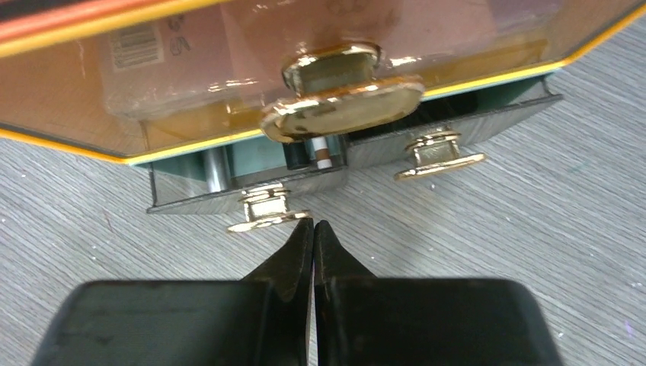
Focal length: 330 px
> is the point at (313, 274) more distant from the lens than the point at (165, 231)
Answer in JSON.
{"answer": false}
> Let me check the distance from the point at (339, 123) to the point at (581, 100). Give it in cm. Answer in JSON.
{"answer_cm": 17.9}
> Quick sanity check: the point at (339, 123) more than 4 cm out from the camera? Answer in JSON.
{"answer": true}
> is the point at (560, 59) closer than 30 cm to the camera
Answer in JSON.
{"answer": true}
